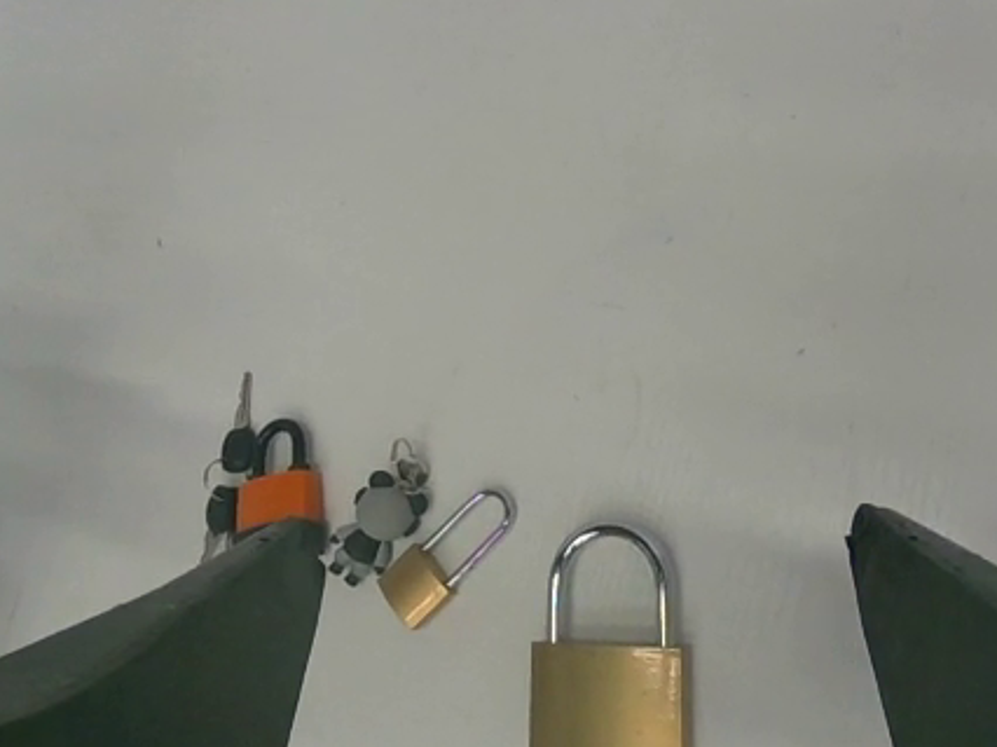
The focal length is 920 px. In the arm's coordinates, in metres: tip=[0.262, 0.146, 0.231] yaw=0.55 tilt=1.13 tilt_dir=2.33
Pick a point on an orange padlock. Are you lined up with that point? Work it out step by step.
Orange padlock: at (291, 492)
Spot straight below the gripper: (826, 576)
Gap right in the picture ~ -0.249 m
Gap up in the picture ~ 0.042 m
Picture right, in the arm's axes = (cos(yaw), sin(yaw)) = (cos(0.55), sin(0.55)) = (0.853, 0.523)
Picture up, in the arm's axes = (-sin(yaw), cos(yaw)) = (-0.523, 0.853)
Move = gap right * picture right + gap up * picture up = -0.249 * (0.853, 0.523) + 0.042 * (-0.523, 0.853) = (-0.234, -0.094) m
Target = tip + move = (0.262, 0.146) + (-0.234, -0.094) = (0.028, 0.052) m
Length of the move = sqrt((-0.234)**2 + (-0.094)**2) = 0.252 m
Lined up (within 0.02 m)? 0.252 >= 0.02, so no
